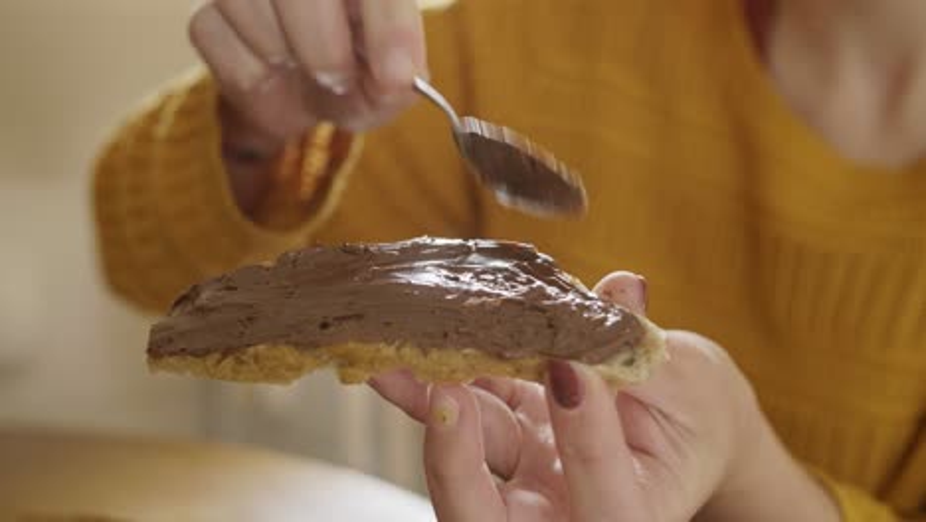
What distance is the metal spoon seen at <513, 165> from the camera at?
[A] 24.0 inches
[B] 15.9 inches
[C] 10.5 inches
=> [A] 24.0 inches
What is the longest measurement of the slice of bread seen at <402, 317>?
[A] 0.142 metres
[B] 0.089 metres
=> [A] 0.142 metres
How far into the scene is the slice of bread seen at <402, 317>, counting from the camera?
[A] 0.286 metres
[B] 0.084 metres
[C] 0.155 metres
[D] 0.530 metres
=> [D] 0.530 metres
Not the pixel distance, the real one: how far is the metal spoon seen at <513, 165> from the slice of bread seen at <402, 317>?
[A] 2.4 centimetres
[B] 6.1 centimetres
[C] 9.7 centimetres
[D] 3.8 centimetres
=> [C] 9.7 centimetres
